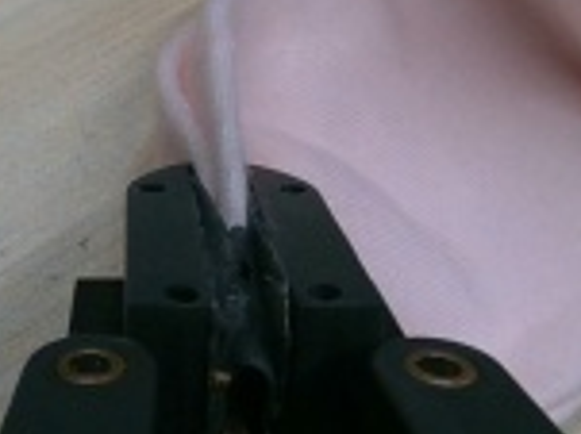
Q1. I want the one farther from the camera, pixel (378, 105) or pixel (294, 266). Answer in JSON.
A1. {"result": "pixel (378, 105)"}

Q2. Can you measure the pink sock at (559, 120) to pixel (525, 109) (cm)? Answer in JSON.
A2. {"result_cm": 0.6}

Q3. Tell me the distance between the camera and the pink sock at (559, 120). [cm] Answer in JSON.
A3. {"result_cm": 14.1}

Q4. Give the depth of pixel (552, 1) relative to the camera. [cm] Answer in JSON.
A4. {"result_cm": 13.7}

Q5. Which of pixel (552, 67) or pixel (298, 313) is the shorter distance from the camera? Answer in JSON.
A5. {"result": "pixel (298, 313)"}

Q6. Find the depth of pixel (82, 412). [cm] Answer in JSON.
A6. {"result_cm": 6.1}

Q7. Give the depth of pixel (525, 109) relative to the camera. [cm] Answer in JSON.
A7. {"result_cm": 14.0}

